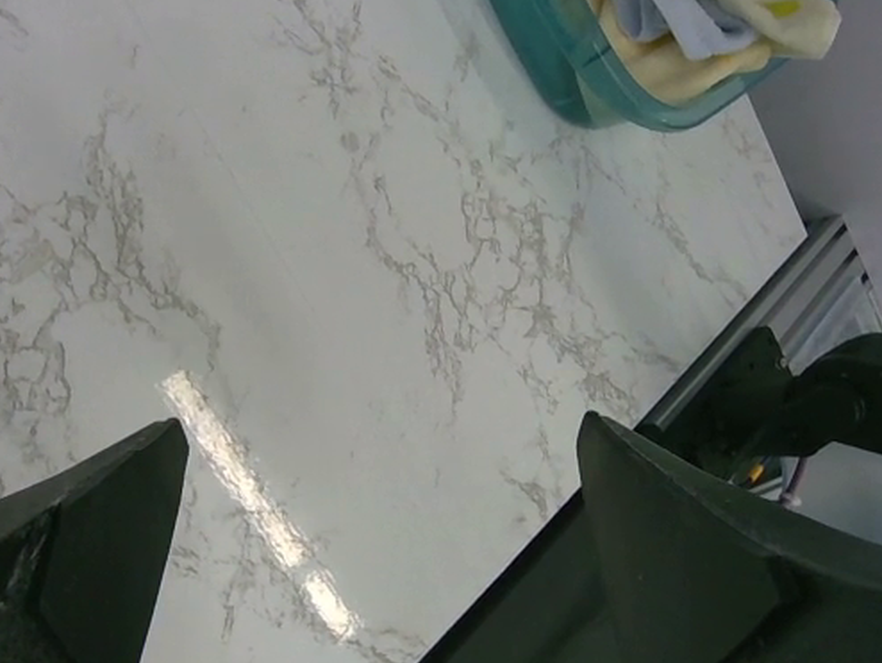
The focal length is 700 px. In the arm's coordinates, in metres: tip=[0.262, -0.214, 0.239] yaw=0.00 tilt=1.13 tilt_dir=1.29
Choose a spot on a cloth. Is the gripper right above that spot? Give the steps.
Cloth: pixel (657, 0)
Spot straight below the gripper: (152, 454)
Gap right in the image ≈ 0.288 m
Gap up in the image ≈ 0.294 m
Image right, in the arm's axes = (cos(yaw), sin(yaw)) = (cos(0.00), sin(0.00)) = (1.000, 0.000)
Image up, in the arm's axes = (-sin(yaw), cos(yaw)) = (0.000, 1.000)
Move = gap right × image right + gap up × image up = 0.288 × (1.000, 0.000) + 0.294 × (0.000, 1.000) = (0.288, 0.294) m
New position = tip + move = (0.262, -0.214) + (0.288, 0.294) = (0.550, 0.080) m
Length of the move = √(0.288² + 0.294²) = 0.412 m
Lined up (within 0.02 m)? 0.412 ≥ 0.02, so no
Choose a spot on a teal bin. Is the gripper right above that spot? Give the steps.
Teal bin: pixel (575, 68)
Spot straight below the gripper: (152, 454)
Gap right in the image ≈ 0.233 m
Gap up in the image ≈ 0.241 m
Image right, in the arm's axes = (cos(yaw), sin(yaw)) = (cos(0.00), sin(0.00)) = (1.000, 0.000)
Image up, in the arm's axes = (-sin(yaw), cos(yaw)) = (0.000, 1.000)
Move = gap right × image right + gap up × image up = 0.233 × (1.000, 0.000) + 0.241 × (0.000, 1.000) = (0.233, 0.241) m
New position = tip + move = (0.262, -0.214) + (0.233, 0.241) = (0.495, 0.027) m
Length of the move = √(0.233² + 0.241²) = 0.335 m
Lined up (within 0.02 m)? 0.335 ≥ 0.02, so no
